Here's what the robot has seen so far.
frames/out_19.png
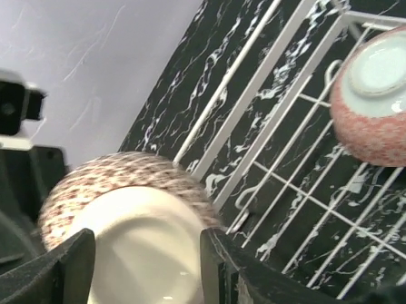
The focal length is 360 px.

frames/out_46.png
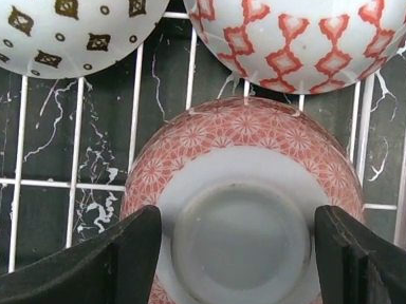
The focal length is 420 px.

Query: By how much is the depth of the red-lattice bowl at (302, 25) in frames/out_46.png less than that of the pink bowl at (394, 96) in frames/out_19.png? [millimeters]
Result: 95 mm
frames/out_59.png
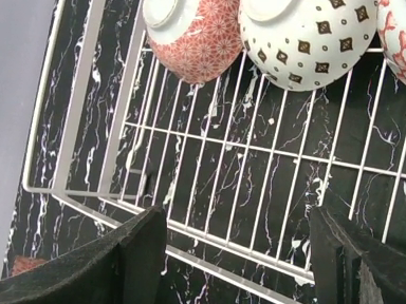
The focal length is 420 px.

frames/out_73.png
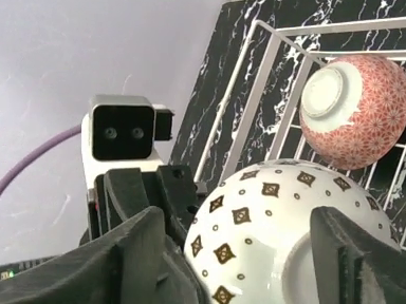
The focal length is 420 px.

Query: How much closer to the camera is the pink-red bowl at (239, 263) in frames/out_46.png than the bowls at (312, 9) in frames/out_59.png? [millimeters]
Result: 133 mm
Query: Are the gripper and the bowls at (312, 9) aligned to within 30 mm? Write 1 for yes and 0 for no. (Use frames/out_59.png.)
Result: 0
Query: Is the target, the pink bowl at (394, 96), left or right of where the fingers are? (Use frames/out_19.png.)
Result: Right
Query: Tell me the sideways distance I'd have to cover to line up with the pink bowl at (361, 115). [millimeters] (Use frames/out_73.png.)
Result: Right 97 mm
